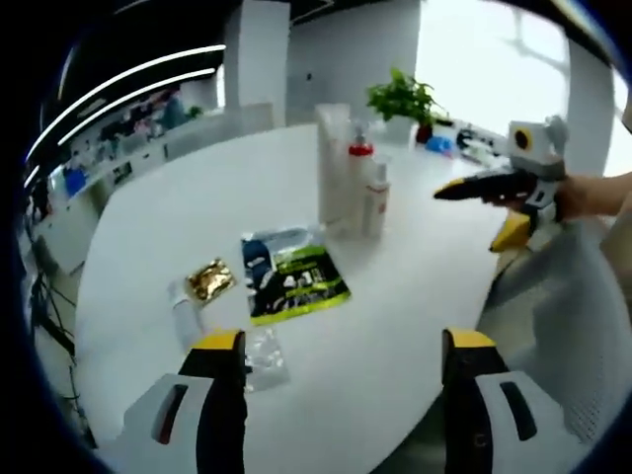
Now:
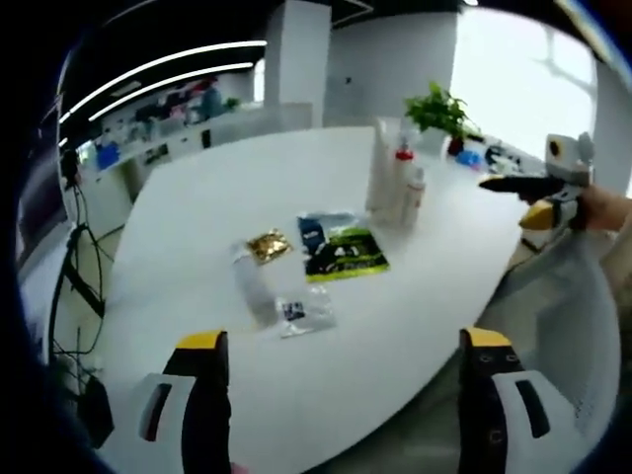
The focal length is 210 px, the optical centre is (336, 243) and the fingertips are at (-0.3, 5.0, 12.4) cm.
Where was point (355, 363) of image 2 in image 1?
[315, 424]
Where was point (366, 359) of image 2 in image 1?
[329, 418]
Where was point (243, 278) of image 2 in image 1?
[182, 327]
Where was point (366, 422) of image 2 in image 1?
out of view
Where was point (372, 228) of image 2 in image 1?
[329, 244]
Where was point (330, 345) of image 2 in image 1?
[284, 404]
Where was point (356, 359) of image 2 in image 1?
[317, 419]
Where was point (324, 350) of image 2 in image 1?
[278, 409]
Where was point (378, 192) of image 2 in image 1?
[331, 201]
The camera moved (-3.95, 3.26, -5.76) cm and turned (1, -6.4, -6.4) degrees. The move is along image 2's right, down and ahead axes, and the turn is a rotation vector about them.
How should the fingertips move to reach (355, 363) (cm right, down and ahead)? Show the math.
Same point in image 1: (315, 424)
Lens distortion: too large to triangulate
Depth by eye ≈ 18.7 cm
Right of the camera ≈ 1.9 cm
Down from the camera ≈ 12.2 cm
From the fingertips = (right, down, depth) - fingertips = (1.9, 12.2, 18.7) - (-0.3, 5.0, 12.4) = (2.2, 7.2, 6.3) cm
Between the fingers? no
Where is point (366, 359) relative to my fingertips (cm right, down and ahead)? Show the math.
Same point in image 1: (329, 418)
Lens distortion: too large to triangulate
Depth by eye ≈ 19.1 cm
Right of the camera ≈ 3.1 cm
Down from the camera ≈ 12.0 cm
From the fingertips = (right, down, depth) - fingertips = (3.1, 12.0, 19.1) - (-0.3, 5.0, 12.4) = (3.4, 7.0, 6.7) cm
Between the fingers? no
